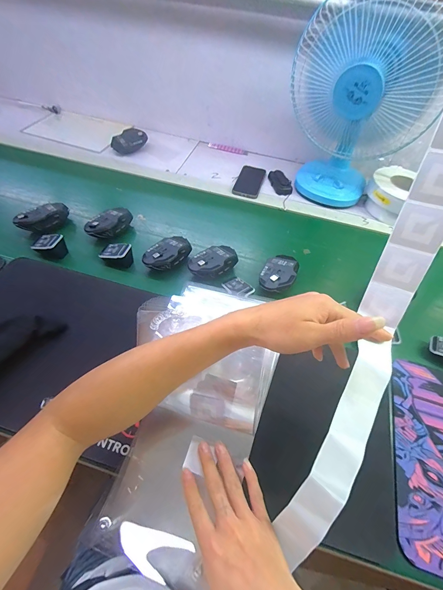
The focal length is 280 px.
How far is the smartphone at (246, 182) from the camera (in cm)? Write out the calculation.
Edge pixels: (254, 167), (243, 197)
Actual size across the view ≈ 9.7 cm
Apparent size = √((254 - 243)² + (197 - 167)²) = 32 px
Depth = focal length × actual size / apparent size = 280 × 9.7 / 32 = 84.9 cm
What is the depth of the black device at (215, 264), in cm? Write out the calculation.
Edge pixels: (192, 274), (234, 250)
Actual size across the view ≈ 10.9 cm
Apparent size = √((234 - 192)² + (274 - 250)²) = 48 px
Depth = focal length × actual size / apparent size = 280 × 10.9 / 48 = 63.6 cm
